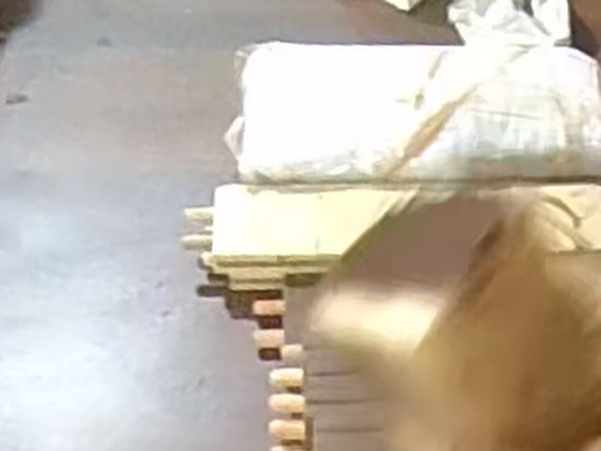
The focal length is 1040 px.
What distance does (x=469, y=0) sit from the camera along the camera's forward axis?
74.2cm

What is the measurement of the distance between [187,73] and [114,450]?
0.284 meters

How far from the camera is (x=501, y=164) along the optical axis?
0.601 m

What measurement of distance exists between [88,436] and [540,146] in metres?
0.296

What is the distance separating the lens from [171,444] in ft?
1.746

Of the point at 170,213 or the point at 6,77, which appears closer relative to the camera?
the point at 170,213

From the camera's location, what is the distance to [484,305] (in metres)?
0.241

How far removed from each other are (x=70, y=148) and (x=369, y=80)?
0.637ft

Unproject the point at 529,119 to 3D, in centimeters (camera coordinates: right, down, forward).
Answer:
(13.5, -6.3, 60.9)

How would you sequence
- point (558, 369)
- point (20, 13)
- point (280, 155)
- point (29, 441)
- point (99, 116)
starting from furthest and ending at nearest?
1. point (20, 13)
2. point (99, 116)
3. point (280, 155)
4. point (29, 441)
5. point (558, 369)

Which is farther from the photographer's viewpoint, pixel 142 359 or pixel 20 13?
pixel 20 13

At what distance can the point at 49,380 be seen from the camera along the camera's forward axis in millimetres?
557

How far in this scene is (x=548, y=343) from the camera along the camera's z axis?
256 mm

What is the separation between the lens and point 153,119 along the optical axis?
689mm

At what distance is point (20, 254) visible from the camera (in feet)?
2.017

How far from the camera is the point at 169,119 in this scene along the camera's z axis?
689 millimetres

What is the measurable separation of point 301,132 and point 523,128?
131mm

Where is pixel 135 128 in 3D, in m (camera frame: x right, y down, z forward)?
(-0.104, -0.062, 0.682)

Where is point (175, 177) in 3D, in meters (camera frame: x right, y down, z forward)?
(-0.076, -0.029, 0.653)

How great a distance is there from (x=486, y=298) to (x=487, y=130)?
382mm

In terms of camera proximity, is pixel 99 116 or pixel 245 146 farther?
pixel 99 116

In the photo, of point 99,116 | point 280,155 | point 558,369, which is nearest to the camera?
point 558,369

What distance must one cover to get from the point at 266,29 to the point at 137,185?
0.174 meters
